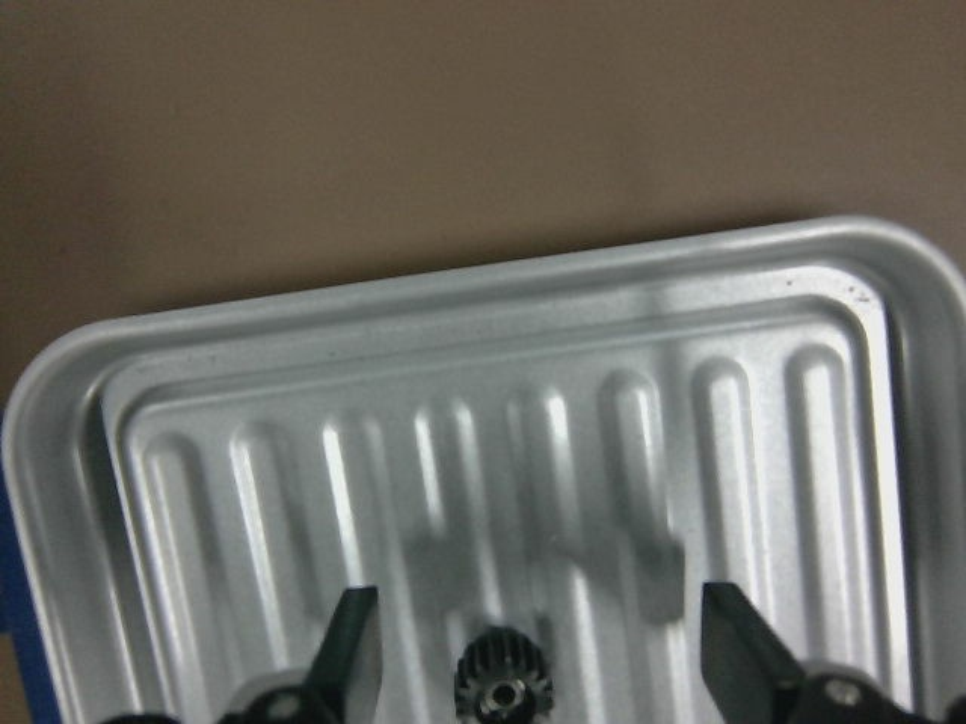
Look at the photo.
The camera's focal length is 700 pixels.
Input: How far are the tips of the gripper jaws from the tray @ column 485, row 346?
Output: 6.4 cm
